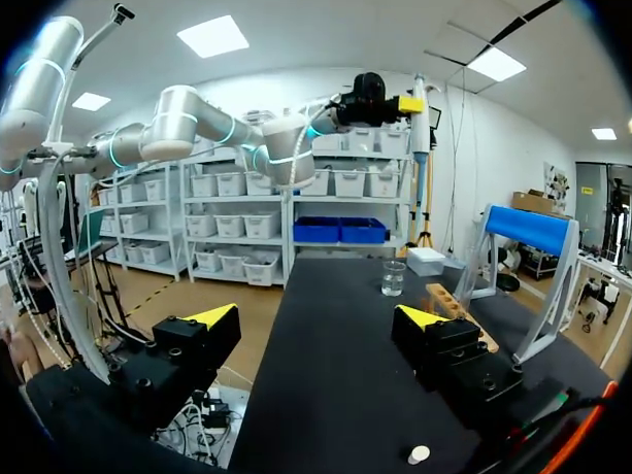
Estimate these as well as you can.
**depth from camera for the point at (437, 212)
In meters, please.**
2.42 m.

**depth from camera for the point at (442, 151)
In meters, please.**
2.26 m.

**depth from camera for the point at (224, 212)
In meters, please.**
2.51 m.

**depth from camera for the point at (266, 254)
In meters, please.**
2.24 m.

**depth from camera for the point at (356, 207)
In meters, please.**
2.47 m.

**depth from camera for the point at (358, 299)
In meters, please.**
0.55 m.

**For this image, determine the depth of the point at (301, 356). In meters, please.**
0.35 m.

